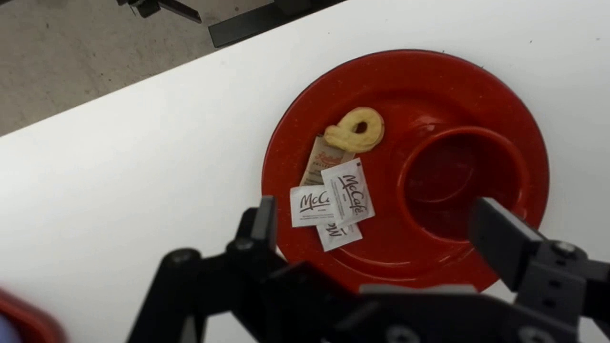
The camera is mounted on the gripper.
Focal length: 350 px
Question: Looking at the picture, what's the actual width of the printed tea packet located at (x=344, y=179) in mm? No need to be exact. Return JSON.
Answer: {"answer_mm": 38}

Question: How much does the printed tea packet located at (x=344, y=179) measure along its longest side in mm? No need to be exact. Return JSON.
Answer: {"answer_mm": 60}

Question: Depth to the printed tea packet located at (x=344, y=179), please. (Unit: mm) No need to be exact. Return JSON.
Answer: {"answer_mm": 343}

Question: Estimate how far from the lens the red plate located at (x=460, y=151) is. (Unit: mm) No need to be exact. Return JSON.
Answer: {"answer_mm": 316}

